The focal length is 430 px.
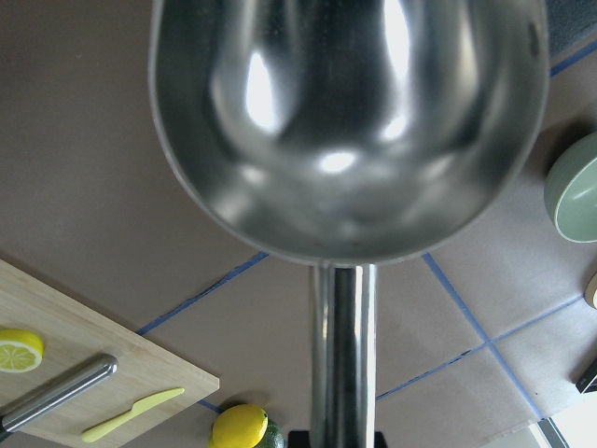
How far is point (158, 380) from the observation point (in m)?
0.569

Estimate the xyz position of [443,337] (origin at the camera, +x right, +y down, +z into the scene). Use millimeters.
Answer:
(219, 175, 656)

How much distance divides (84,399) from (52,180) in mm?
330

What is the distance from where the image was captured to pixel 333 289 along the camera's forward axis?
4.40 inches

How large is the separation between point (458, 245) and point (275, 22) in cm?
45.1

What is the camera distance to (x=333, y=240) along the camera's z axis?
0.121 meters

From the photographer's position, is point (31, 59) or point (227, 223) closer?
point (227, 223)

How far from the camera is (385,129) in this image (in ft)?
0.460

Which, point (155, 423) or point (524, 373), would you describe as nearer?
point (155, 423)

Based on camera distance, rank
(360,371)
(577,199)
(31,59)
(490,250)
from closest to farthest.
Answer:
(360,371)
(31,59)
(577,199)
(490,250)

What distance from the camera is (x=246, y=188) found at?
0.133 meters

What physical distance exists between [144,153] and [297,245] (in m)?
0.305

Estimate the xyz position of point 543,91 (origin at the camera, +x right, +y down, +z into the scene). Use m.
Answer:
(0.072, -0.039, 0.127)

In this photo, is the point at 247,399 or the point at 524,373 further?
the point at 524,373

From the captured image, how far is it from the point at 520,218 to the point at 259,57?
477 millimetres

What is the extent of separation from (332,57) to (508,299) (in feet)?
1.935

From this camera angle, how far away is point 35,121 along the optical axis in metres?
0.350

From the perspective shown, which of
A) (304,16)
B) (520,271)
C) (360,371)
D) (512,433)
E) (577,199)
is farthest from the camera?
(512,433)

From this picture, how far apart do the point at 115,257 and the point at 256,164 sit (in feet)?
1.197

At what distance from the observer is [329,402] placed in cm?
11.2

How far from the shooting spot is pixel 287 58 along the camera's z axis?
0.458ft

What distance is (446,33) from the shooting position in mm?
136

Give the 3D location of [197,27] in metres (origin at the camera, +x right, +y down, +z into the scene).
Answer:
(-0.031, -0.060, 0.132)
